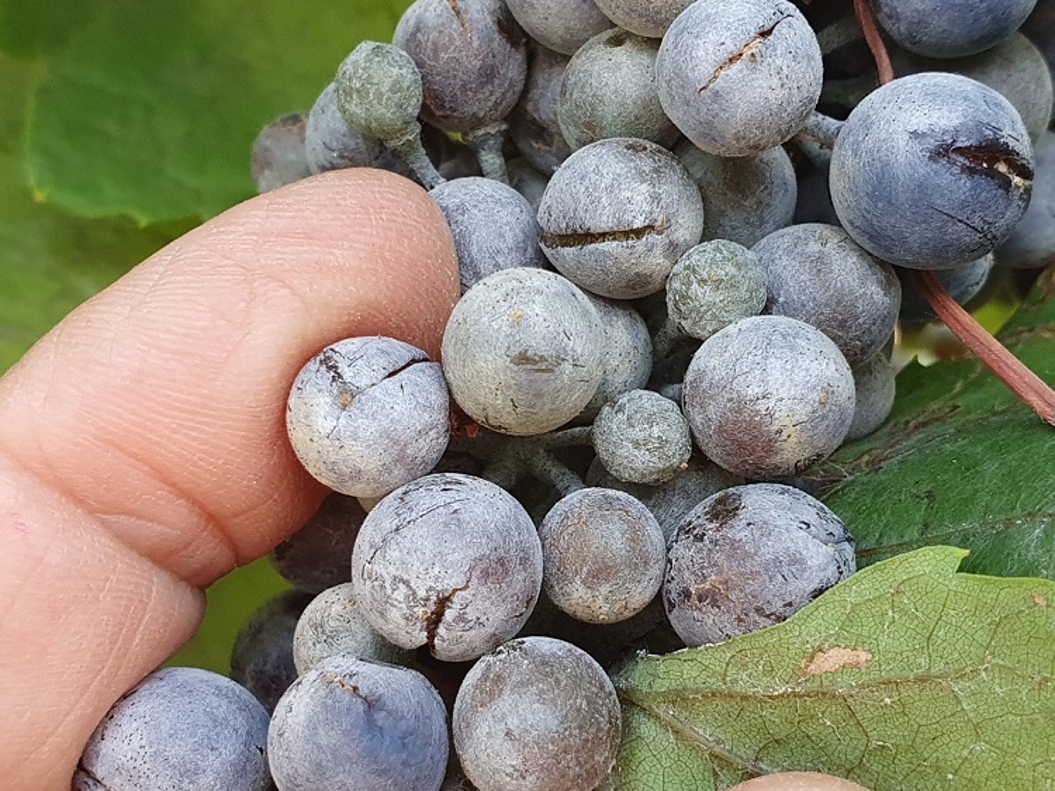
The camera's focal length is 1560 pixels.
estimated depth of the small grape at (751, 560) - 101 mm.
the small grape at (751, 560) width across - 13 mm.
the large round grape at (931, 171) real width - 13 mm.
